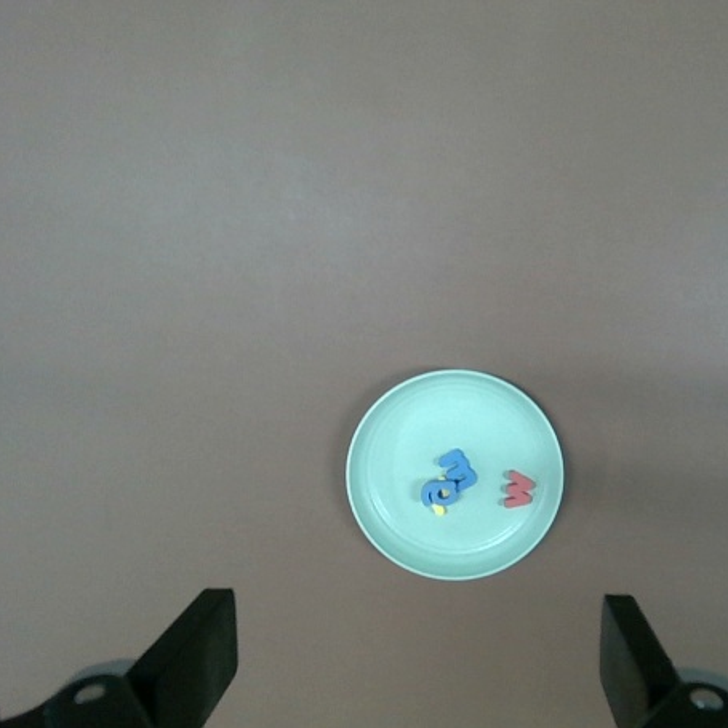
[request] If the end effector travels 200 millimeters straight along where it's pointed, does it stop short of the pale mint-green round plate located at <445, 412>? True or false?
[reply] true
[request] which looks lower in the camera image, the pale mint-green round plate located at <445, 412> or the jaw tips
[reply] the jaw tips
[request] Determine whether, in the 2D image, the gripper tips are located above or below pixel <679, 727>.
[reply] above
